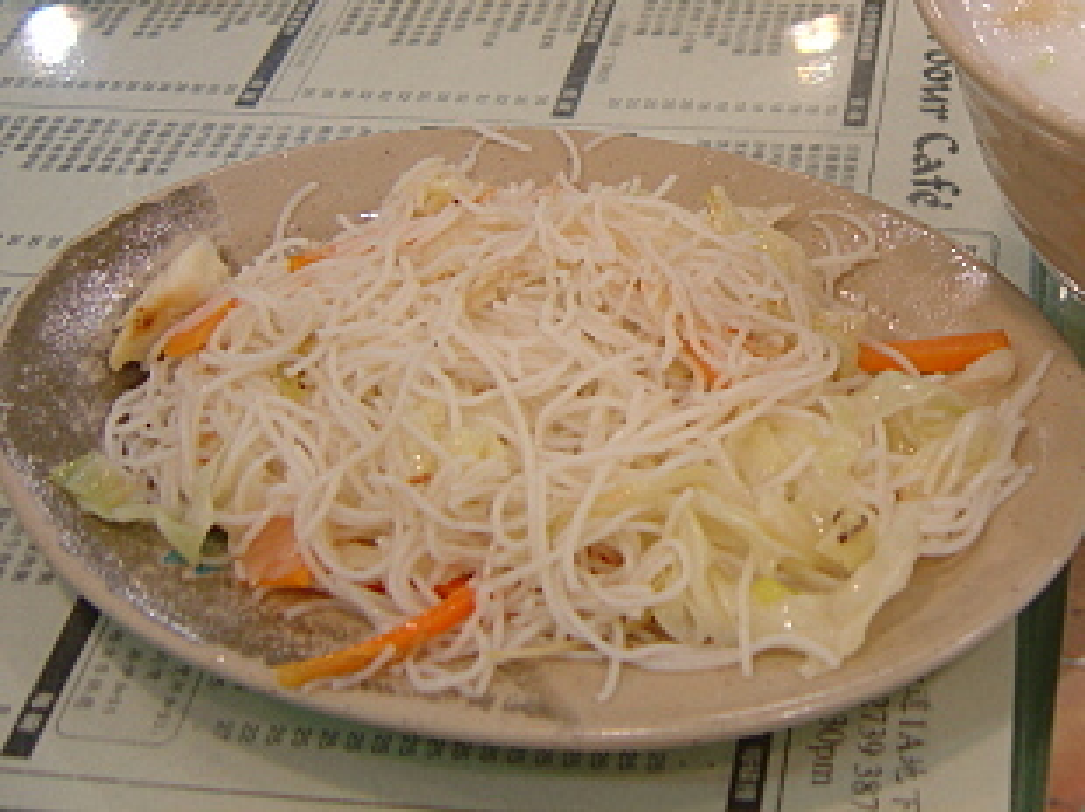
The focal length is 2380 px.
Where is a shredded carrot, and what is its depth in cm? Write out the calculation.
Pixel: (383, 642)
Edges: (281, 684), (474, 603)
Apparent size = √((474 - 281)² + (684 - 603)²) = 209 px
Physical size ≈ 4.4 cm
Distance from the camera = focal length · physical size / apparent size = 2380 · 4.4 / 209 = 50.1 cm
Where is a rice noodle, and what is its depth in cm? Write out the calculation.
Pixel: (572, 432)
Edges: (131, 390), (1020, 467)
Apparent size = √((1020 - 131)² + (467 - 390)²) = 892 px
Physical size ≈ 20.2 cm
Distance from the camera = focal length · physical size / apparent size = 2380 · 20.2 / 892 = 53.9 cm
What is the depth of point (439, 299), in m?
0.565
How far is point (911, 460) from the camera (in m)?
0.535
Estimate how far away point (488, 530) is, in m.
0.513
